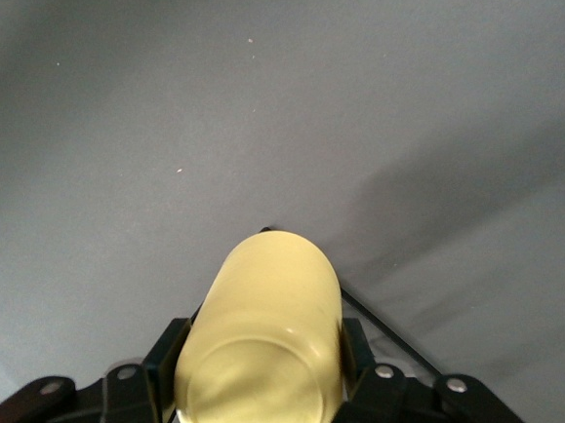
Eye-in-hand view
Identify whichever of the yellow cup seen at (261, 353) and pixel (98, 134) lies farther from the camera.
Pixel (98, 134)

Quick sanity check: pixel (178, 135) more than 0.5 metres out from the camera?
No

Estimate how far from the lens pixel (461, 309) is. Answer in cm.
~32.9 centimetres

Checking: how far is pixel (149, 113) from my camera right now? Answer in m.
~0.334 metres

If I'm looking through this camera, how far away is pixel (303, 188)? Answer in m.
~0.326 metres

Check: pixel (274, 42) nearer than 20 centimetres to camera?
No

